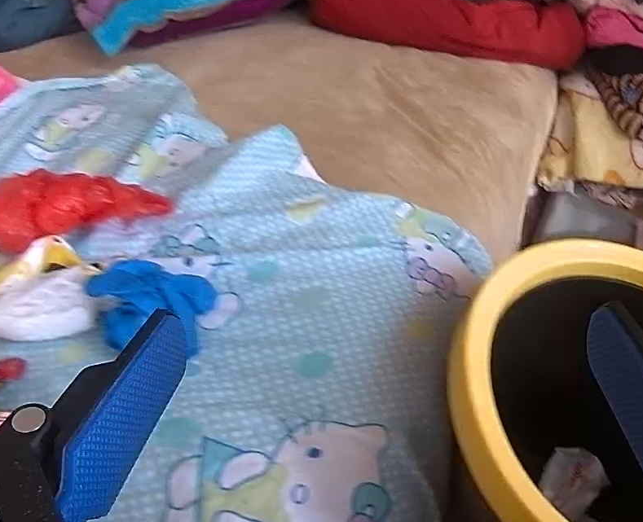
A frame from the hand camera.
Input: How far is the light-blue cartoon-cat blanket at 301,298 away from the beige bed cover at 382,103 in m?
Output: 0.36
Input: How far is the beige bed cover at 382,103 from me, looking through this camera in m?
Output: 0.60
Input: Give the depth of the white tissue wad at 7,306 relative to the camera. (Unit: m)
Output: 0.26
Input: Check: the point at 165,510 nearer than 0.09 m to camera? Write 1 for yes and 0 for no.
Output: 0
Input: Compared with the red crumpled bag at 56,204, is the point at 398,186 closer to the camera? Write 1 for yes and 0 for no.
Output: 0
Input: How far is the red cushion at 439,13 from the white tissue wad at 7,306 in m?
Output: 0.76
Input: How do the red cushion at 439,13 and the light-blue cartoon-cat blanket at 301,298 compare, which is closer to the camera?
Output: light-blue cartoon-cat blanket
